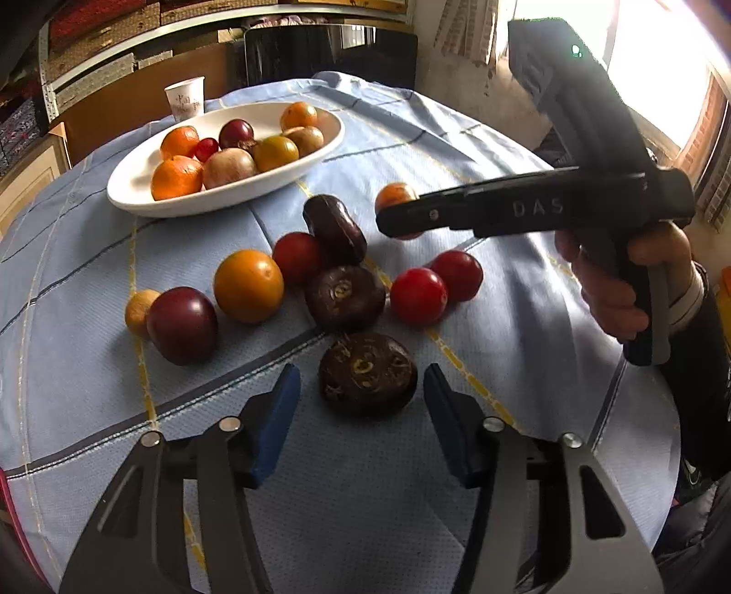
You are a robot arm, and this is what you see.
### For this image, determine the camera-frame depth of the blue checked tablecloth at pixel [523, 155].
32.9cm.

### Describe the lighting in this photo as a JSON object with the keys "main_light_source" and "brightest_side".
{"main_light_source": "window", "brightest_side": "right"}

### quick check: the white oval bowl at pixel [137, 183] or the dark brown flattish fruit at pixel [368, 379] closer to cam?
The dark brown flattish fruit.

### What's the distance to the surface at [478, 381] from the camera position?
13.4cm.

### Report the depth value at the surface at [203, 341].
11.9cm.

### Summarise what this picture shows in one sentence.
A black gripper reaches over a blue cloth-covered table towards a group of round, fruit-like items, while a hand on the right holds a black device marked "DAS" and a white dish of fruit sits behind.

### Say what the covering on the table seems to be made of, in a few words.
Woven or quilted fabric

